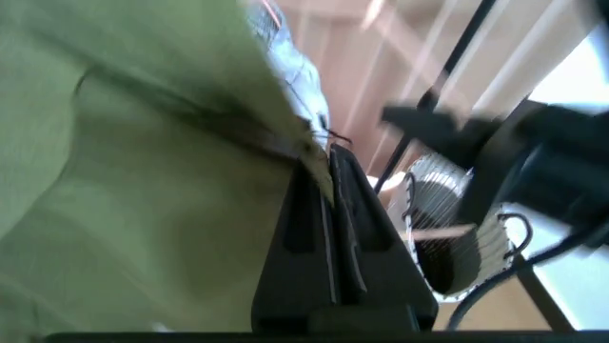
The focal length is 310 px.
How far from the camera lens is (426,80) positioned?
902mm

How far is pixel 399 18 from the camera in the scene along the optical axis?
71.9 centimetres

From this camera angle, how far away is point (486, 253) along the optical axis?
0.909m

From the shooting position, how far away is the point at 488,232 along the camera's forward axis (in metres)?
0.922
